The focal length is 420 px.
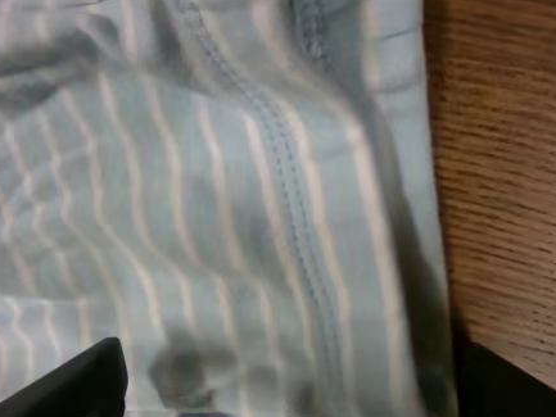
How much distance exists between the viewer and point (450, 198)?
8.7cm

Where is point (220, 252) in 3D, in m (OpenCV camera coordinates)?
(-0.013, 0.010, 0.098)

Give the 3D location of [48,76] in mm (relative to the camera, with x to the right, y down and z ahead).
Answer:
(-52, -30, 96)

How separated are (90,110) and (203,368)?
69mm

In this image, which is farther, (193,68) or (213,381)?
(213,381)

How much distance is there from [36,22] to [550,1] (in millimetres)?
103

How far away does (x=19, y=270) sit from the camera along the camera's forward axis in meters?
0.113

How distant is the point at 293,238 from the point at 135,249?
0.040 metres

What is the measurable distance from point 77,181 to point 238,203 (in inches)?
1.61

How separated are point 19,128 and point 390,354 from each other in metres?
0.103

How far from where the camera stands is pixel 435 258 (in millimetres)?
89

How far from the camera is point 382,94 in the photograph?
3.25 inches

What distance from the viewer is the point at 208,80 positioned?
88mm

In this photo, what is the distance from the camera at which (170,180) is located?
9.7 centimetres

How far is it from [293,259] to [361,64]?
1.73 inches

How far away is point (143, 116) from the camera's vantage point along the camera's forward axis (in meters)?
0.094

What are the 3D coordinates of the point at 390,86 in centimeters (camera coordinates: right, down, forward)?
(2.3, -2.4, 8.2)

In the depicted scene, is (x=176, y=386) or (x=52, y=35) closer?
(x=52, y=35)

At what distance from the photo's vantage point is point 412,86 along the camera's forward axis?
8.0cm

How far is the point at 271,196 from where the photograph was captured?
0.091m

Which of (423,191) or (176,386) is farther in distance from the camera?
(176,386)
